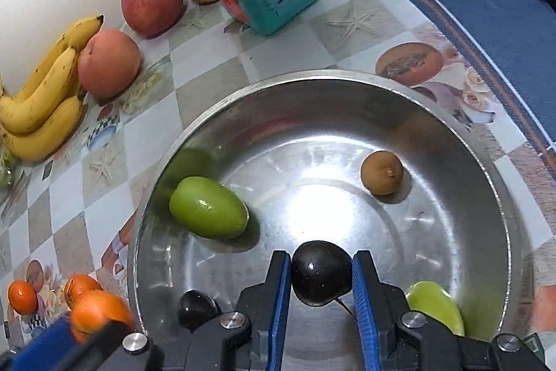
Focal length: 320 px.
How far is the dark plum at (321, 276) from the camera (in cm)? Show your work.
True size: about 2.7 cm
Opposite edges: (321, 240), (321, 306)
Size in pixels = 306 - 240 = 66 px
Depth = focal length * true size / size in pixels = 320 * 2.7 / 66 = 13.1 cm
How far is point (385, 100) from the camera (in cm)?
18.3
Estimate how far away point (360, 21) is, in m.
0.244
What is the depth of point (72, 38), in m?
0.260
